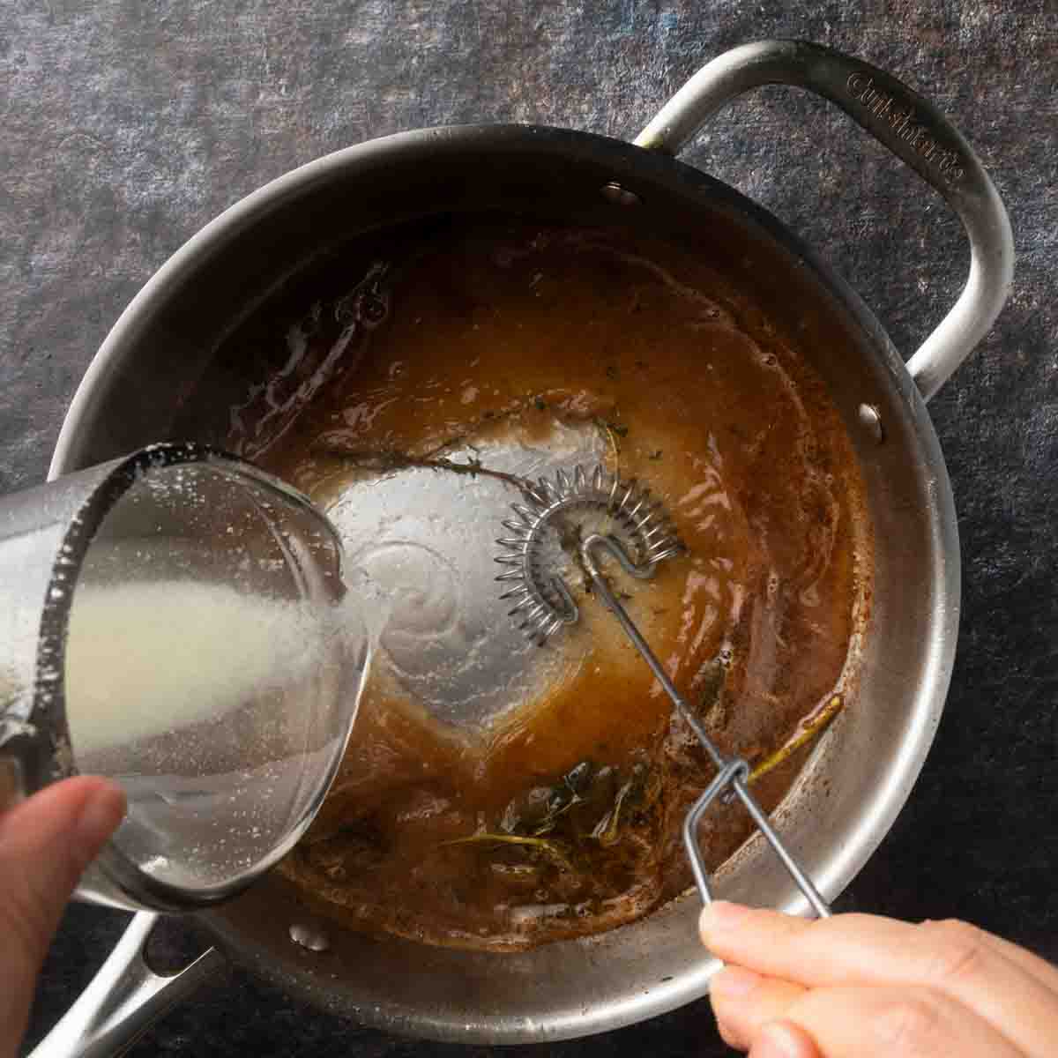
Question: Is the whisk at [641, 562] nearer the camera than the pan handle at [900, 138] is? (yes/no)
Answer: No

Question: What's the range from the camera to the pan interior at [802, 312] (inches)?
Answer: Roughly 19.4 in

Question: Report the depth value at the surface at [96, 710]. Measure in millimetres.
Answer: Roughly 386 mm

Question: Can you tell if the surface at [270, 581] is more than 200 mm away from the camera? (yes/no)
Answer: Yes

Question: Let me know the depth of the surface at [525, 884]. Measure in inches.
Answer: Roughly 20.6 in

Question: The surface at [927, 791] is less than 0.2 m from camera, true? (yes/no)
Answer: No

